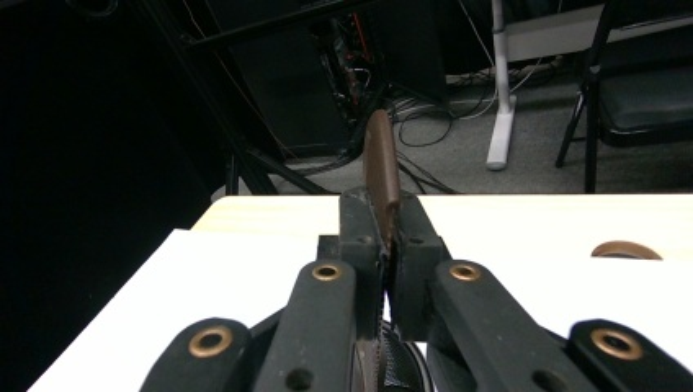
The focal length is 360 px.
Input: Is point column 38, row 195 located more distant from the camera compared to point column 143, row 198?
Output: no
Input: Now find how far point column 98, row 51 is from point column 38, row 195. Reply in plain English.
Output: A string stretched from point column 38, row 195 to point column 98, row 51 would measure 0.49 m.
Input: Quick one: depth of point column 175, row 211? Reply in plain English.
Output: The distance from the camera to point column 175, row 211 comes out to 1.40 m.
Input: Depth of point column 48, row 267 from the viewer? Reply in plain English.
Output: The distance from the camera to point column 48, row 267 is 0.99 m.
Input: Point column 125, row 84 or point column 447, row 124, farther from camera? Reply in plain English.
Output: For point column 125, row 84 versus point column 447, row 124, the deeper object is point column 447, row 124.
Input: How far off is point column 48, row 267 from point column 143, row 198? Reply in plain English.
Output: A straight line from point column 143, row 198 to point column 48, row 267 would be 0.36 m long.
Input: At what distance from the camera does point column 98, row 51 appear? Reply in plain English.
Output: In this image, the depth of point column 98, row 51 is roughly 1.12 m.
